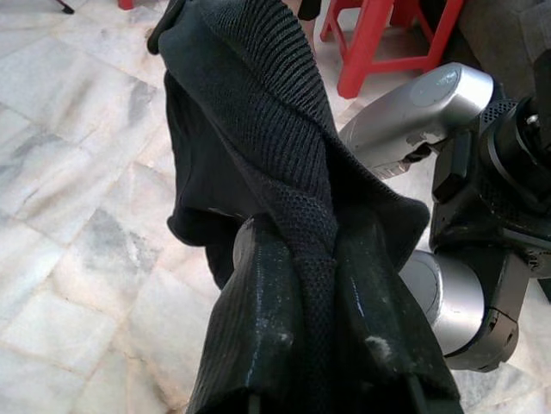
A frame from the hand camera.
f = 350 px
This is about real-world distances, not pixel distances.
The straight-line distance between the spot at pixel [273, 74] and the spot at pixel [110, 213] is 1065 millimeters.
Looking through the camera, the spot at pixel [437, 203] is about 302 millimeters away.
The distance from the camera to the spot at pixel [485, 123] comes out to 276 millimeters.
